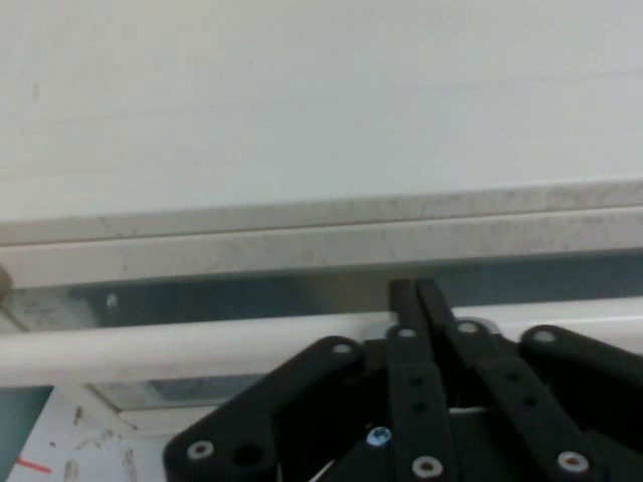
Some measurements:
The distance between the camera and the spot at pixel x=247, y=254 comes out to 0.261 metres.
The distance between the lens and the spot at pixel x=26, y=189 is 0.250 metres.
Measured from the camera, the spot at pixel x=49, y=89 is 0.285 metres away.
From where the picture was taken, the spot at pixel x=87, y=113 is about 0.274 metres away.
Along the camera's viewing axis, the spot at pixel x=370, y=121 is 0.259 metres out.
